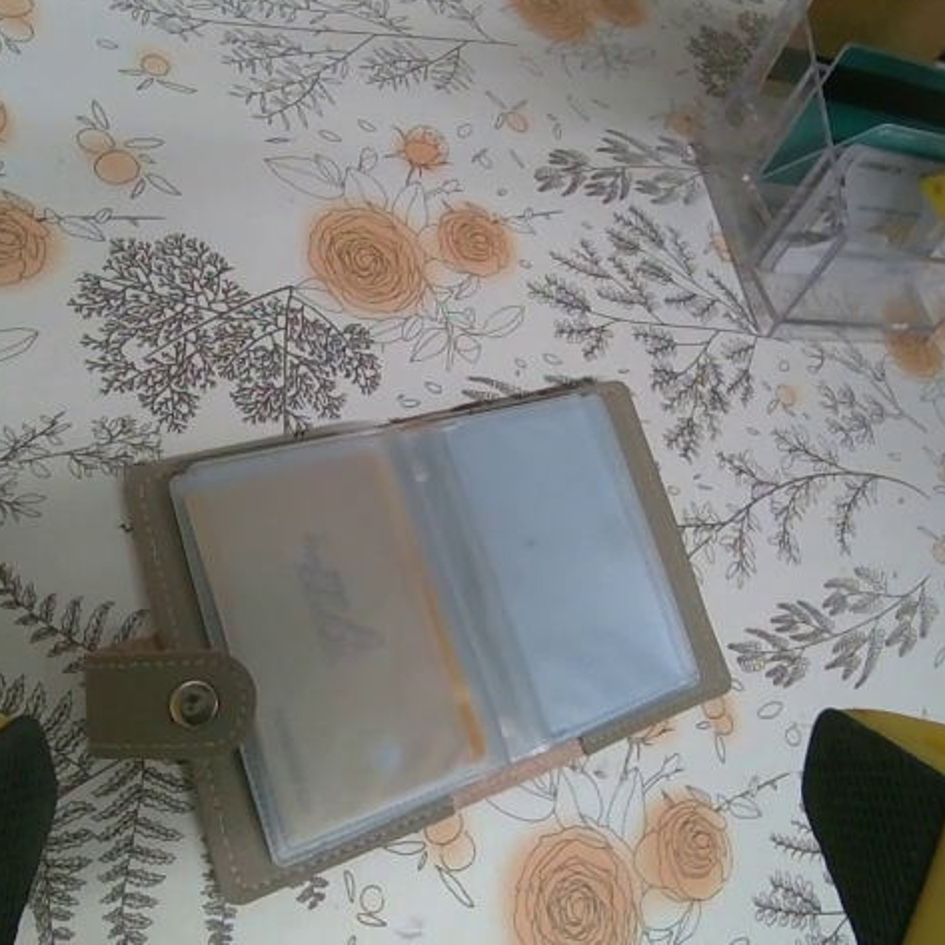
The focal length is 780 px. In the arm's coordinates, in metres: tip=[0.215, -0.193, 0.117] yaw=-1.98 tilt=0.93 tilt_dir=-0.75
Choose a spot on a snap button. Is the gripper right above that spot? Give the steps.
Snap button: pixel (194, 700)
Going straight down, the gripper lands at: (256, 777)
Error right in the image ≈ -0.017 m
Error up in the image ≈ 0.016 m
Image right, in the arm's axes = (cos(yaw), sin(yaw)) = (cos(-1.98), sin(-1.98)) = (-0.398, -0.917)
Image up, in the arm's axes = (-sin(yaw), cos(yaw)) = (0.917, -0.398)
Move = error right × image right + error up × image up = -0.017 × (-0.398, -0.917) + 0.016 × (0.917, -0.398) = (0.021, 0.009) m
Goal = tip + move = (0.215, -0.193) + (0.021, 0.009) = (0.236, -0.184) m
Length of the move = √(0.021² + 0.009²) = 0.023 m
Lined up (within 0.02 m)? 0.023 ≥ 0.02, so no
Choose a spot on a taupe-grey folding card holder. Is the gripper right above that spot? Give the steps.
Taupe-grey folding card holder: pixel (412, 614)
Going straight down, the gripper lands at: (256, 777)
Error right in the image ≈ 0.038 m
Error up in the image ≈ 0.040 m
Image right, in the arm's axes = (cos(yaw), sin(yaw)) = (cos(-1.98), sin(-1.98)) = (-0.398, -0.917)
Image up, in the arm's axes = (-sin(yaw), cos(yaw)) = (0.917, -0.398)
Move = error right × image right + error up × image up = 0.038 × (-0.398, -0.917) + 0.040 × (0.917, -0.398) = (0.022, -0.051) m
Goal = tip + move = (0.215, -0.193) + (0.022, -0.051) = (0.237, -0.244) m
Length of the move = √(0.022² + (-0.051)²) = 0.056 m
Lined up (within 0.02 m)? 0.056 ≥ 0.02, so no
